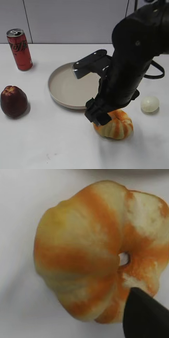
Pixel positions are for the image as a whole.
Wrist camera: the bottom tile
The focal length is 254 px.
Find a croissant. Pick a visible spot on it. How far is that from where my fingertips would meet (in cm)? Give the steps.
Where the fingertips would meet: pixel (56, 310), depth ≈ 12.1 cm
Croissant: pixel (99, 251), depth ≈ 13.2 cm
Forward = object depth − fingertip depth = 13.2 − 12.1 = 1.1 cm
Right of the fingertips ≈ 2.2 cm
Down from the fingertips ≈ -2.8 cm
Total distance = √(forward² + right² + down²) = √(1.1² + 2.2² + (-2.8)²) = 3.7 cm
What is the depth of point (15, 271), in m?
0.189
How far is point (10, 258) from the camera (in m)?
0.187
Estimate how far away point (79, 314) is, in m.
0.146
